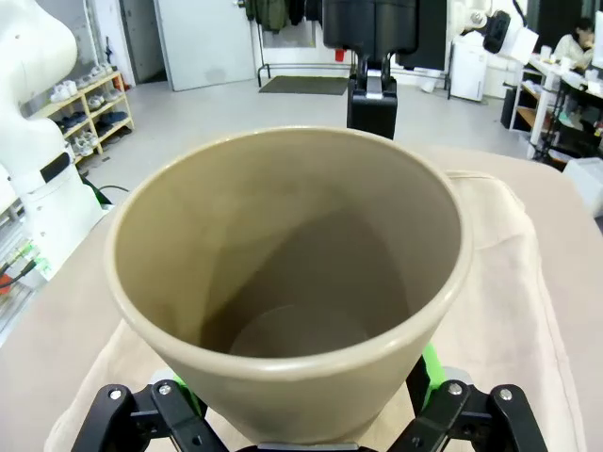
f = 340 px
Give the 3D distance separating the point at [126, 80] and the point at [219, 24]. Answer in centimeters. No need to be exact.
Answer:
193 cm
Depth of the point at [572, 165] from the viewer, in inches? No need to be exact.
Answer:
61 in
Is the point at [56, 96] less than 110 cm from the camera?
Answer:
no
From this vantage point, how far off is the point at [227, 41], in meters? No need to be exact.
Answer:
3.36 m
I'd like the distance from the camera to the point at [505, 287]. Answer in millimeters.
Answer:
243 mm
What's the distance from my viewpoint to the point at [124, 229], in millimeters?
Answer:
84 mm
